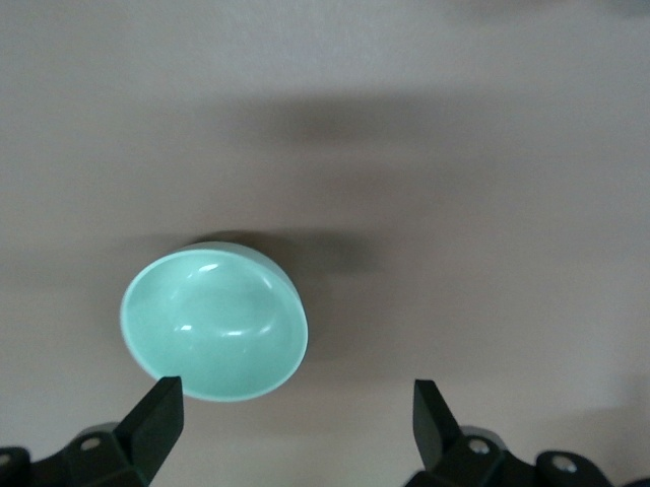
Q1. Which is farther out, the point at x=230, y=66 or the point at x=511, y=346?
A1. The point at x=511, y=346.

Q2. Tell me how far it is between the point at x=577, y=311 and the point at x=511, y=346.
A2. 0.065 m.

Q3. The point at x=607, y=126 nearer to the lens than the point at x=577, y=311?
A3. Yes.

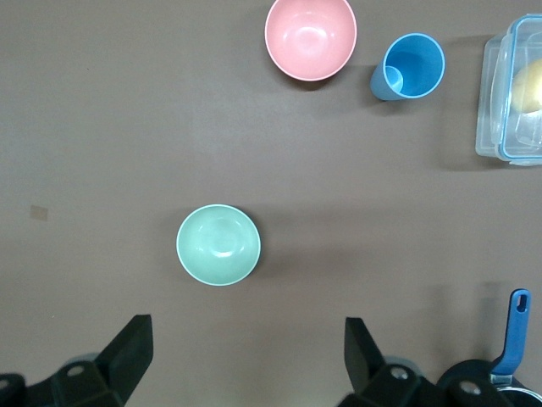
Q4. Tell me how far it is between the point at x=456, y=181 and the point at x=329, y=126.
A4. 0.243 m.

